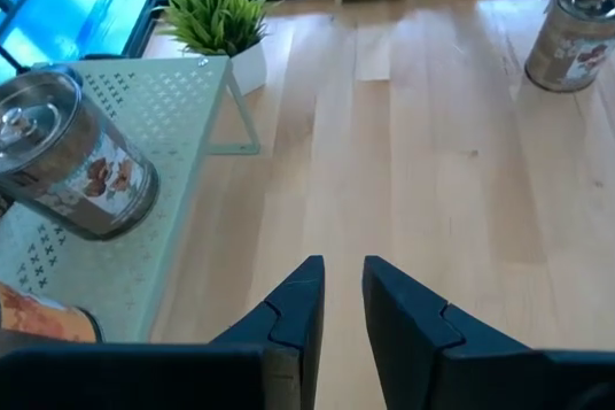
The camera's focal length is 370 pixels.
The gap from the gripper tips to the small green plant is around 38.5 cm.
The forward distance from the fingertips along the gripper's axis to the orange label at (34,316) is 5.7 cm.
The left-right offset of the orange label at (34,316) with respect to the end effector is 14.7 cm left.
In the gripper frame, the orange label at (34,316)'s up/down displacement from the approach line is 5.9 cm down.
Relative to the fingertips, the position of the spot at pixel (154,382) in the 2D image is lower.
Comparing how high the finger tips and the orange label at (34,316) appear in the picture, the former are higher.
